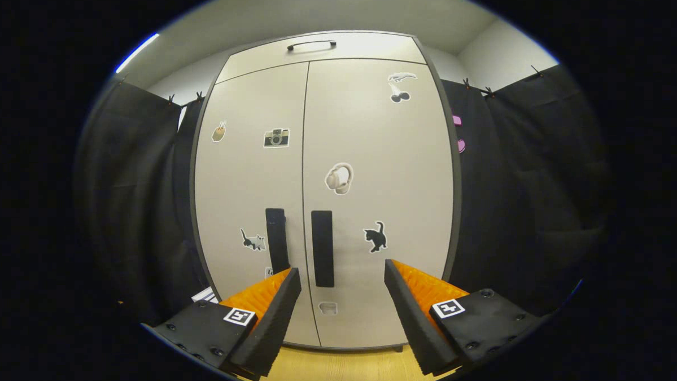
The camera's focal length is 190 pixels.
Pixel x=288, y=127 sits 306 mm from the camera.
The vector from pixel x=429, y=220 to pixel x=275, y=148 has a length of 310 mm.
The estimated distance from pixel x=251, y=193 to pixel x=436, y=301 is 338 mm.
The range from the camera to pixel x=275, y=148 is 309 mm.
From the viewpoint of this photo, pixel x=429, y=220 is 276 mm away.
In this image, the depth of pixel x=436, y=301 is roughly 75 mm.
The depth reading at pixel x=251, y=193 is 318 mm.
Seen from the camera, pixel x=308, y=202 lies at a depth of 301 mm.
